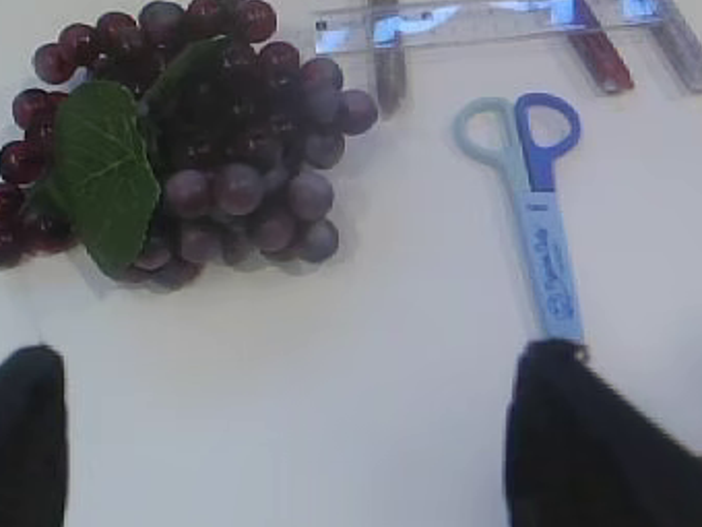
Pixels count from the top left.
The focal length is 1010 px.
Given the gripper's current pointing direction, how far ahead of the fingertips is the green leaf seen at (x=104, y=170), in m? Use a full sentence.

In the pointing direction, the distance still to close between the jaws and the green leaf seen at (x=104, y=170) is 0.252 metres.

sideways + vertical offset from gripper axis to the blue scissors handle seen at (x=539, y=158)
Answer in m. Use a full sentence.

The alignment correction needed for the blue scissors handle seen at (x=539, y=158) in the gripper's own frame is 0.112 metres to the right and 0.088 metres down.

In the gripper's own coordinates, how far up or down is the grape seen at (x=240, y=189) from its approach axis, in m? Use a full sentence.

The up/down move of the end effector in its own frame that lines it up with the grape seen at (x=240, y=189) is 0.073 metres down.

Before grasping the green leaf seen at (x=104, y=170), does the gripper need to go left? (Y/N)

Y

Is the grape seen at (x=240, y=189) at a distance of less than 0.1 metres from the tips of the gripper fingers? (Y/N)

N

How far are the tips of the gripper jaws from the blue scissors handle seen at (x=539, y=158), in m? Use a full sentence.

The gap between the jaw tips and the blue scissors handle seen at (x=539, y=158) is about 0.334 metres.

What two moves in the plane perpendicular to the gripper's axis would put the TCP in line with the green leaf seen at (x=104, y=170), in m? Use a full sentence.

To line the gripper up with the green leaf seen at (x=104, y=170) in its own frame, it should move 0.065 metres to the left and 0.073 metres down.

